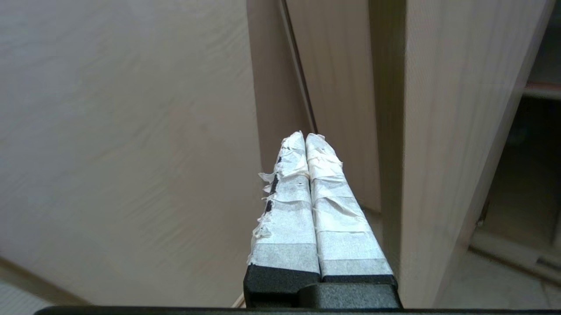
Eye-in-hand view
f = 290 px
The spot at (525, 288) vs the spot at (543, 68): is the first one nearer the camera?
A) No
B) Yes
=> A) No
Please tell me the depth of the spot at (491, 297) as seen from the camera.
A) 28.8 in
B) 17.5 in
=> A) 28.8 in
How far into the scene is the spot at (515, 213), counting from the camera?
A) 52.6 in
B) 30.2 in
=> B) 30.2 in
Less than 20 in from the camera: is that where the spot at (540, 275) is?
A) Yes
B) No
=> B) No
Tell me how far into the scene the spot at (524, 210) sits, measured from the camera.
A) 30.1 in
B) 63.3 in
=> A) 30.1 in
